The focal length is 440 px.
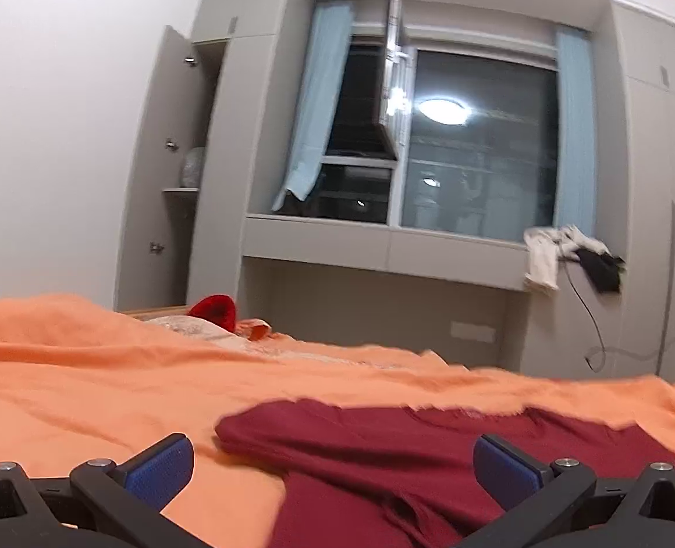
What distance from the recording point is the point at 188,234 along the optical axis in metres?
2.499

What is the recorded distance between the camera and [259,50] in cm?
212.7

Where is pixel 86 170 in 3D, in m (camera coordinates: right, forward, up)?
(-1.105, 1.663, 0.497)

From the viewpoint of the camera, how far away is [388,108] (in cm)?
215.3

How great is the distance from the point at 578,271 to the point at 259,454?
190.3 centimetres

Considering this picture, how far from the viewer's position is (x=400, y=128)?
262.7cm

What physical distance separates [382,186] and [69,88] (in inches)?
75.07

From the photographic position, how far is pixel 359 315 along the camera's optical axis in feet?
8.127

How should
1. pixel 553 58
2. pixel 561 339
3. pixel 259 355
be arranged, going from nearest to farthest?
pixel 259 355, pixel 561 339, pixel 553 58

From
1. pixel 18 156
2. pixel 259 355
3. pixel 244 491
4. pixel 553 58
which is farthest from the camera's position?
pixel 553 58

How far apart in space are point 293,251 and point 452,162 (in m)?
1.362

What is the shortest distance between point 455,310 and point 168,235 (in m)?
1.674

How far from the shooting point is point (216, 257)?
6.888 ft

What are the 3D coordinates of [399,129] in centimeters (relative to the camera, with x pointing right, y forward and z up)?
(37.9, 258.1, 90.9)

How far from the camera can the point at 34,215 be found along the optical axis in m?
1.411

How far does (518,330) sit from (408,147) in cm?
142.0

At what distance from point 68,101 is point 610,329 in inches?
103.30

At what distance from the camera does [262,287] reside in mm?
2337

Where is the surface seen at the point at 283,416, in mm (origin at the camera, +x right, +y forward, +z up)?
(-52, 393, -134)

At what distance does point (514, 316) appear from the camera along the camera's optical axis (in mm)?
2108

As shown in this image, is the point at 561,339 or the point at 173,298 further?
the point at 173,298

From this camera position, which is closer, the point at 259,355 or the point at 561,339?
the point at 259,355

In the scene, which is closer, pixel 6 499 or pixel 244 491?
pixel 6 499
